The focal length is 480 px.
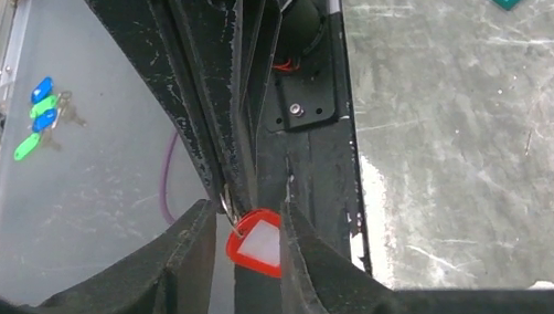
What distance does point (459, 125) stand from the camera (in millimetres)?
382

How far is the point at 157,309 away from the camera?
0.238ft

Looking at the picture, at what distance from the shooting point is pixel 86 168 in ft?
1.831

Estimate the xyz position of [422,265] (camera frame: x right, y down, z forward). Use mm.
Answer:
(107, 81, 359)

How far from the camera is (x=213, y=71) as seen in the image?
0.436ft

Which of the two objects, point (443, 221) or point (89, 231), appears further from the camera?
point (89, 231)

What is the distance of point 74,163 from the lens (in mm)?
571

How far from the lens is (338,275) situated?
0.087m

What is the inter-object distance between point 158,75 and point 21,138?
0.595 metres

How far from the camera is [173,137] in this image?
510mm

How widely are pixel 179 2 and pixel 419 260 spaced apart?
29.8cm

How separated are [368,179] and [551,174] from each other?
132 mm

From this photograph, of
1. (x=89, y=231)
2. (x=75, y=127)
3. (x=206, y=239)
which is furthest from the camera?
(x=75, y=127)

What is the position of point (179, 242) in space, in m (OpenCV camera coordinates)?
(-0.022, 0.019, 0.105)

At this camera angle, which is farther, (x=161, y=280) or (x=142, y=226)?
(x=142, y=226)

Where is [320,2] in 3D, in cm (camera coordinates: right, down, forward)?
(4.3, -15.3, 47.5)

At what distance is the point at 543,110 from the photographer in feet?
1.172

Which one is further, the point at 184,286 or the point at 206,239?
the point at 206,239

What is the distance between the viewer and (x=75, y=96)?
61.3 cm

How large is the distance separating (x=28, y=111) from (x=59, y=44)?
10.5 centimetres

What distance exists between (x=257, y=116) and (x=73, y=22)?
0.606 metres

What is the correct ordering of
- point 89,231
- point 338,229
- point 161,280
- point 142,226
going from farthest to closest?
point 89,231 → point 142,226 → point 338,229 → point 161,280

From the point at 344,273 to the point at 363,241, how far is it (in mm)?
305
